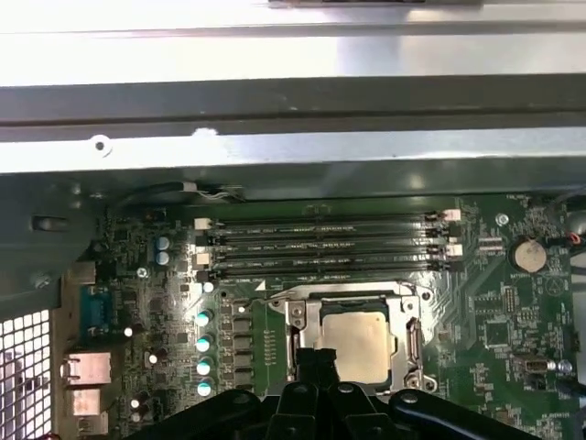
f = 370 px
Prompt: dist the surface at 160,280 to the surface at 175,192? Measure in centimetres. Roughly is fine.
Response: 6 centimetres

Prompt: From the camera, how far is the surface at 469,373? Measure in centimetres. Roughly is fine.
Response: 23 centimetres

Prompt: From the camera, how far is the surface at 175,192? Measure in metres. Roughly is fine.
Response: 0.20 metres

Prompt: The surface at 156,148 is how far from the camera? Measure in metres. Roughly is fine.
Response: 0.08 metres

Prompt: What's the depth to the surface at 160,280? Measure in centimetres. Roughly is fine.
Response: 22 centimetres

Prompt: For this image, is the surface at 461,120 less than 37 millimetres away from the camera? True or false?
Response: false

